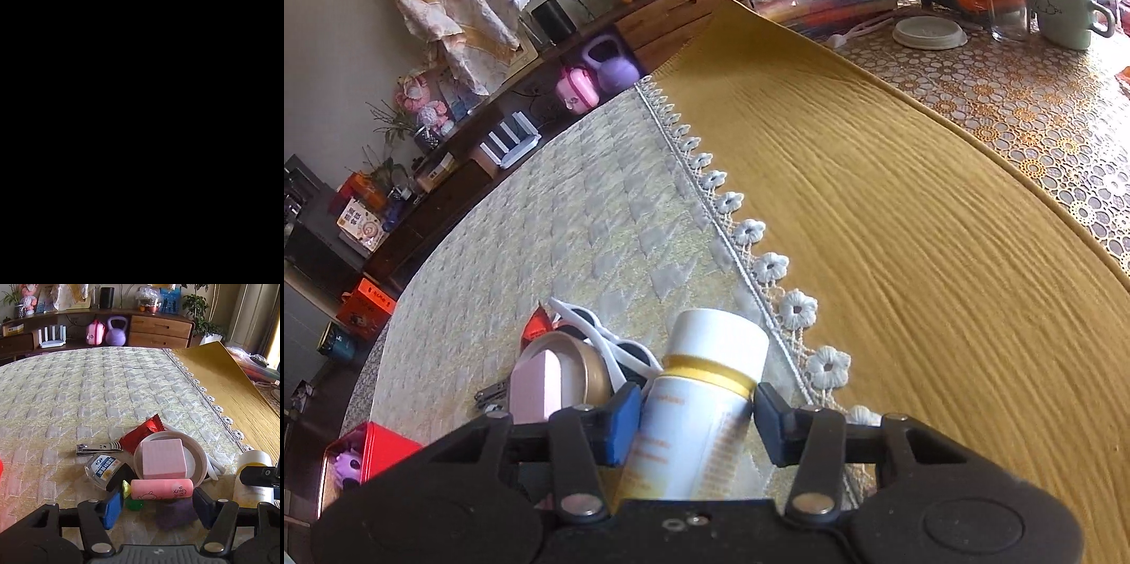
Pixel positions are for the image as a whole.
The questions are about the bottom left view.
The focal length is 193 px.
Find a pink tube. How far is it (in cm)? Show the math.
Pixel: (161, 489)
Opposite edges: (161, 479), (162, 499)
Size in pixels = √((162 − 161)² + (499 − 479)²) = 20 px
Physical size ≈ 1.6 cm
Distance = focal length × physical size / size in pixels = 193 × 1.6 / 20 = 15.4 cm
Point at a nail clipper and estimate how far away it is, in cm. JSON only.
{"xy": [99, 448], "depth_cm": 21.5}
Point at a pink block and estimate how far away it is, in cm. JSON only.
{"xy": [163, 459], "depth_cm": 18.4}
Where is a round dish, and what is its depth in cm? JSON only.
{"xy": [199, 454], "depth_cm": 19.9}
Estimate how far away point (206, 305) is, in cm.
131.3
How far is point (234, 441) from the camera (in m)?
0.277
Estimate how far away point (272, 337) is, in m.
1.165
